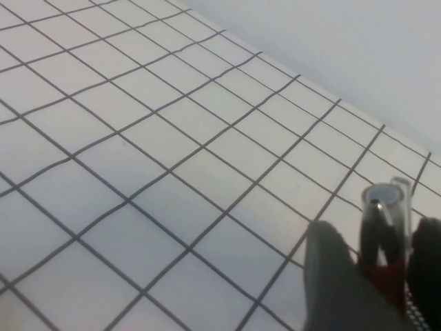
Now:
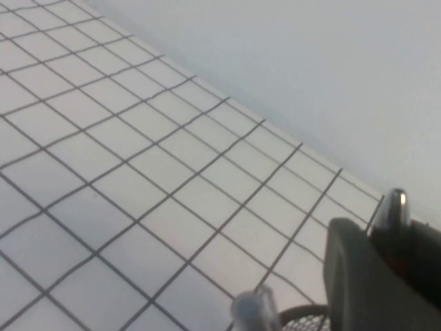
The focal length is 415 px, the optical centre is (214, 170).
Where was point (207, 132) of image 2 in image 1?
[240, 86]
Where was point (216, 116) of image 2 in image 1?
[248, 70]
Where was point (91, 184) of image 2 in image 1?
[120, 133]
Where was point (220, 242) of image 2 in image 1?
[258, 194]
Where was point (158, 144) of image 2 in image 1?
[188, 96]
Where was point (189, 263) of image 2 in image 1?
[227, 214]
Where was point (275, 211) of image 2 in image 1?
[315, 165]
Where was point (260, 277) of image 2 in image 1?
[303, 230]
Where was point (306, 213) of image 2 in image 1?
[349, 168]
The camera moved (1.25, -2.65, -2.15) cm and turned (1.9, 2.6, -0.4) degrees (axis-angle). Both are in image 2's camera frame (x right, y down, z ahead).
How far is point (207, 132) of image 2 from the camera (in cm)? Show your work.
In image 1: (240, 86)
Lens distortion: small
Corrected for the turn = (240, 86) rotated by (-1.9, -2.6, 0.4) degrees = (222, 100)
Disparity in y = 100 - 132 = -32 px
Pixels from centre = 100 - 170 = -70 px
Depth = (focal length · move down - pixels from centre · move ahead) / disparity = (415 · (-2.65) - (-70) · (-2.15)) / (-32) = (-1099.75 - 150.5) / (-32) = -1250.25 / (-32) = 39.1 cm
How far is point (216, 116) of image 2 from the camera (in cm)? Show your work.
In image 1: (248, 70)
Lens distortion: small
Corrected for the turn = (248, 70) rotated by (-1.9, -2.6, 0.4) degrees = (230, 85)
Disparity in y = 85 - 116 = -31 px
Pixels from centre = 85 - 170 = -85 px
Depth = (focal length · move down - pixels from centre · move ahead) / disparity = (415 · (-2.65) - (-85) · (-2.15)) / (-31) = (-1099.75 - 182.75) / (-31) = -1282.5 / (-31) = 41.4 cm
